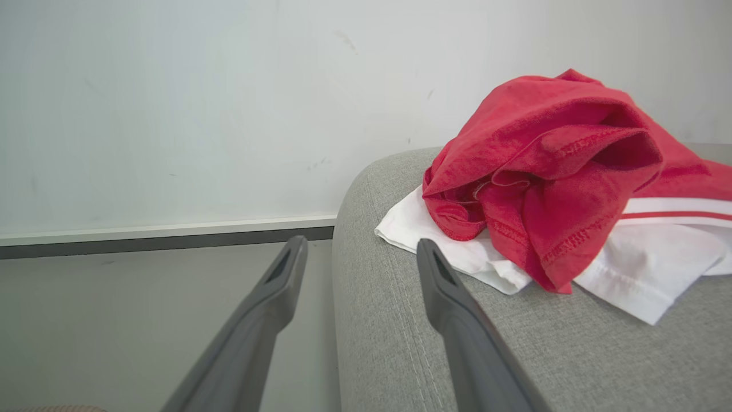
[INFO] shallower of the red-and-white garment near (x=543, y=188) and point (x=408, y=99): The red-and-white garment near (x=543, y=188).
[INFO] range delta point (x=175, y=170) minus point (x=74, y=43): 5.9 in.
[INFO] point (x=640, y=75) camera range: 21.5 in.
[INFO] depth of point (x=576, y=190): 5.3 in.
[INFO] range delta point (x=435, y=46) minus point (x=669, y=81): -3.3 in.
